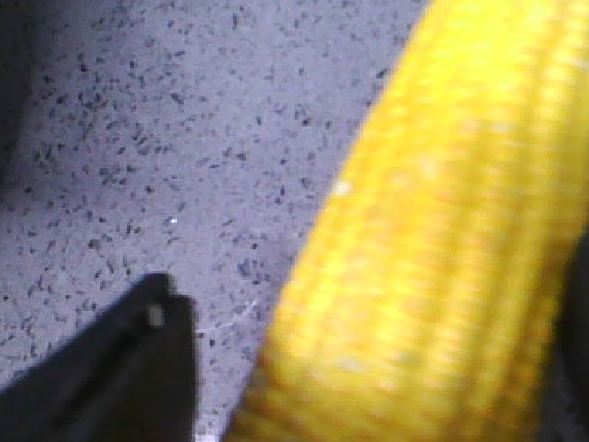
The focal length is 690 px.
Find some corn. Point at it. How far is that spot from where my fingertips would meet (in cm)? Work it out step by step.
Where the fingertips would meet: at (377, 318), depth ≈ 11.7 cm
Corn: at (400, 369), depth ≈ 10.7 cm
Forward = object depth - fingertip depth = 10.7 - 11.7 = -1.0 cm
Right of the fingertips ≈ 0.3 cm
Down from the fingertips ≈ 0.5 cm
Straight-line distance = √(forward² + right² + down²) = √((-1.0)² + 0.3² + 0.5²) = 1.2 cm
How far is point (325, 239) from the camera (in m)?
0.125
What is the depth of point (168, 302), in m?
0.104
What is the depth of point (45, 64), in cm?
20.3
